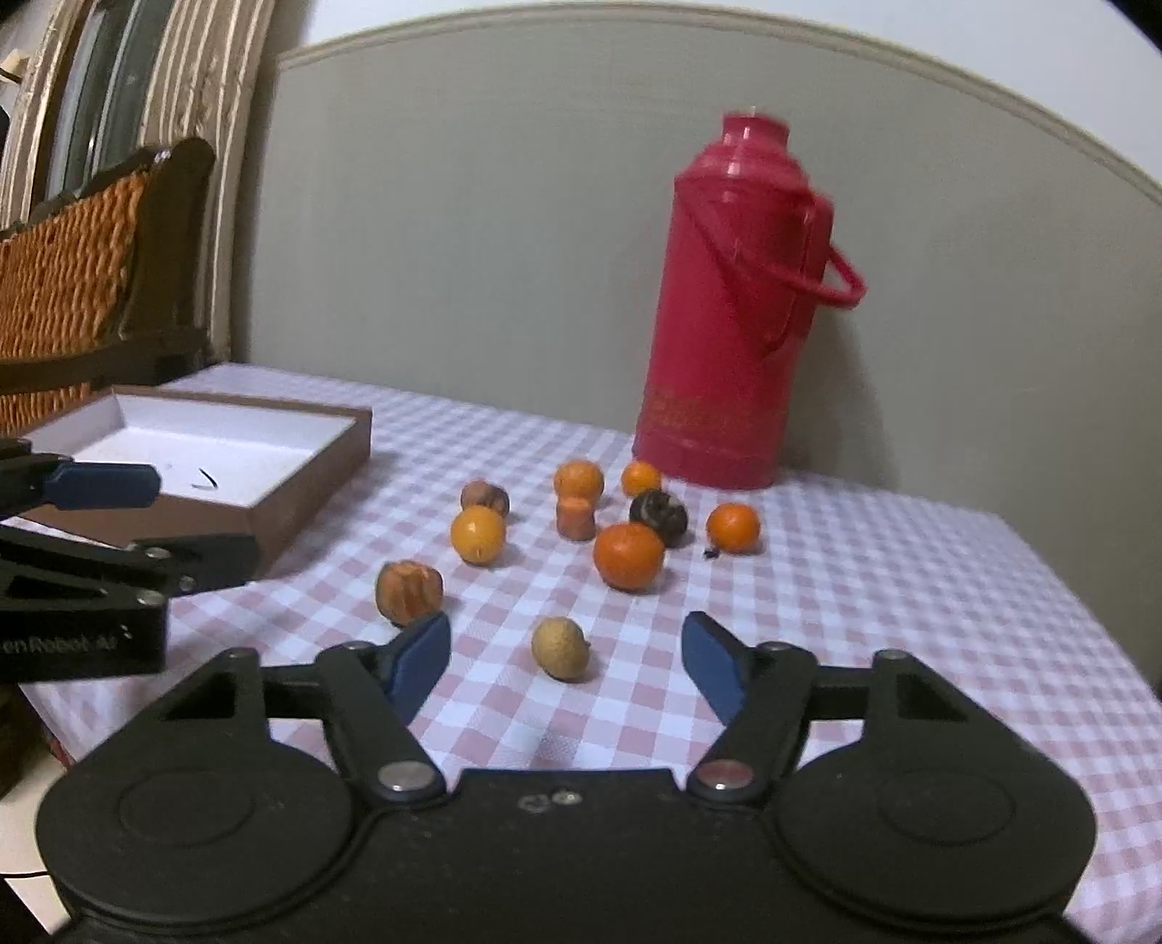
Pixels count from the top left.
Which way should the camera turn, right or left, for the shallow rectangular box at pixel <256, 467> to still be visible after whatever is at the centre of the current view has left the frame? left
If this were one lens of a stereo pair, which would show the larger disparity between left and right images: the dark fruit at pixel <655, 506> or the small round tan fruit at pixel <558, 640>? the small round tan fruit
